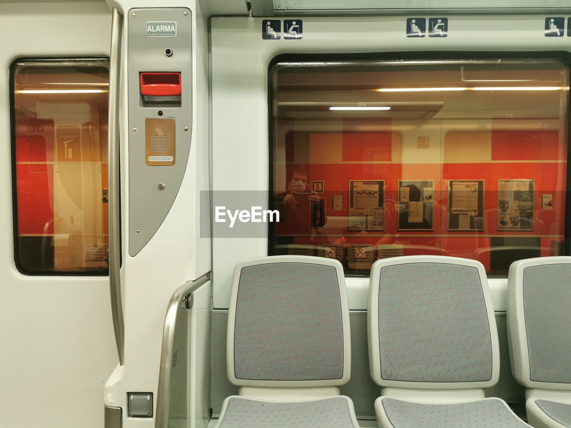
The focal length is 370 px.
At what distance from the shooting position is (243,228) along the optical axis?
2.18 metres

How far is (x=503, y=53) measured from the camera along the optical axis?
2.21m

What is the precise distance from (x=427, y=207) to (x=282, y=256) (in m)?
0.95

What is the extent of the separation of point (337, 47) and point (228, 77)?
2.16ft

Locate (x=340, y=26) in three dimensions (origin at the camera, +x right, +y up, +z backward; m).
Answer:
(0.32, 1.08, -2.12)

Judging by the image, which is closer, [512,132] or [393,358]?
[393,358]

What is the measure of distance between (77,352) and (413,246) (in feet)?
6.87

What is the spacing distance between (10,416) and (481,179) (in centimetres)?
316

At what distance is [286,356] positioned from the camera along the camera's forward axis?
191 cm

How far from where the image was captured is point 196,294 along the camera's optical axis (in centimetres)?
174

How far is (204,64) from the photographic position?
1979mm

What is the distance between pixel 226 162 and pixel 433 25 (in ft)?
4.73

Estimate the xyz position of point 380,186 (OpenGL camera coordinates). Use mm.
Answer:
(579, 168, -2240)

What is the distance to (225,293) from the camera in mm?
2176

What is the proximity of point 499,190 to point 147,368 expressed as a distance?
2.18 meters

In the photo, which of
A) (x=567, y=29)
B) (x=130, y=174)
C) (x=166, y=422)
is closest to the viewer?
(x=166, y=422)

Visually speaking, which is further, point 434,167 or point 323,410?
point 434,167

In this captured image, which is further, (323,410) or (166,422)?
(323,410)

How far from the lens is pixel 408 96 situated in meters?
2.22

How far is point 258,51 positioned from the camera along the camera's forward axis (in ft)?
7.00

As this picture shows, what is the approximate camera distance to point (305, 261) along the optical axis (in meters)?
2.00

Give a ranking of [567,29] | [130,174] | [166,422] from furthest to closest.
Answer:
1. [567,29]
2. [130,174]
3. [166,422]

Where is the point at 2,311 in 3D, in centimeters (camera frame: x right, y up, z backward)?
(-166, -57, -215)
